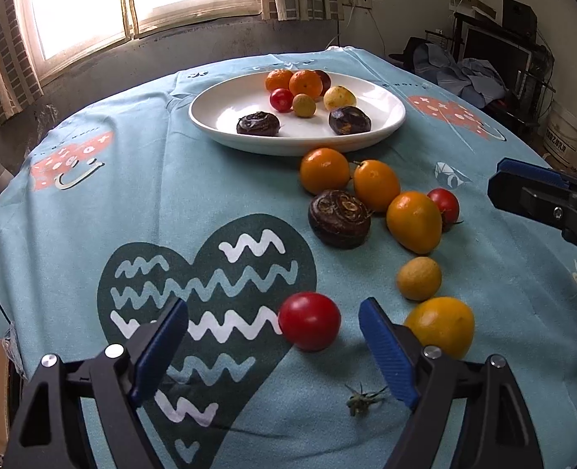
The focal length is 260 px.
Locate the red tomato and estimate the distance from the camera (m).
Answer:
(309, 321), 0.111 m

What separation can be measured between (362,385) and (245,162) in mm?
199

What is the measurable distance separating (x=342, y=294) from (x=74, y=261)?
20.0cm

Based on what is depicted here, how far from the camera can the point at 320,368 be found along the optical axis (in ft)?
0.369

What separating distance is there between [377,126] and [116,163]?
30.0 centimetres

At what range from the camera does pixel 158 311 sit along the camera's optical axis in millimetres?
131

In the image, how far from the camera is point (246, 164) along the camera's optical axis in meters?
0.222

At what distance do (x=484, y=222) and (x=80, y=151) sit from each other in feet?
1.556

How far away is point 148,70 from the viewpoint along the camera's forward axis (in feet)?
2.542

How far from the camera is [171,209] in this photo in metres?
0.186

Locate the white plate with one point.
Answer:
[232, 128]

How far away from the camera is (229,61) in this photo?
519mm

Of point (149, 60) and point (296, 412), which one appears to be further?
point (149, 60)

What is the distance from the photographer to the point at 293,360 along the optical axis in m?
0.116

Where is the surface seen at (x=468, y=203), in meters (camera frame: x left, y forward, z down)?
(-0.161, 0.184, -0.027)

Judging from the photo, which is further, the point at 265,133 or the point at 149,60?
the point at 149,60

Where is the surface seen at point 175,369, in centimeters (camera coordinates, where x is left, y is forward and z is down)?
(5.8, 10.9, 7.1)

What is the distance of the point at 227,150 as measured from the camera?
0.783ft

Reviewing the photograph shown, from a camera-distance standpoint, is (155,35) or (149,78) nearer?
(155,35)
